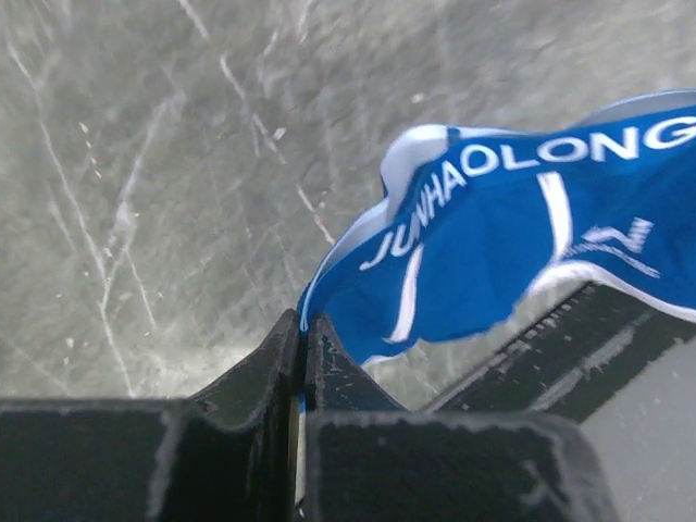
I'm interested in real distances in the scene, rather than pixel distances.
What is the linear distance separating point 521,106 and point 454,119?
0.064m

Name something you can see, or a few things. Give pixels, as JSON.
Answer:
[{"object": "cloth", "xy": [564, 228]}]

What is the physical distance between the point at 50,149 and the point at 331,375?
0.951ft

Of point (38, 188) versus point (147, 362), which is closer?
point (38, 188)

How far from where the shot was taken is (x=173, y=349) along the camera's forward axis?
333mm

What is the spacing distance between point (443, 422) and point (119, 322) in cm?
33.2

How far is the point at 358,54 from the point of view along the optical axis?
34.6cm

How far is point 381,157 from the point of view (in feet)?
1.191

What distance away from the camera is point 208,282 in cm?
33.4

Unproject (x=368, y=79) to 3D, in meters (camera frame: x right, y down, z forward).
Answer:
(0.015, -0.135, 0.351)

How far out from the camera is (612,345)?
0.459 metres

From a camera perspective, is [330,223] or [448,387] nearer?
[330,223]

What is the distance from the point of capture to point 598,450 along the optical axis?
47.3cm

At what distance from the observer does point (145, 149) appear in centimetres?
30.9

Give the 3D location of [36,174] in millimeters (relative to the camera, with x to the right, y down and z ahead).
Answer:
(-200, -56, 291)

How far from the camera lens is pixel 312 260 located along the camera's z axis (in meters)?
0.358

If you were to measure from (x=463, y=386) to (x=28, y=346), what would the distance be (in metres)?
0.340

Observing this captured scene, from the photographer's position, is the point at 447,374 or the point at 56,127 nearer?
the point at 56,127
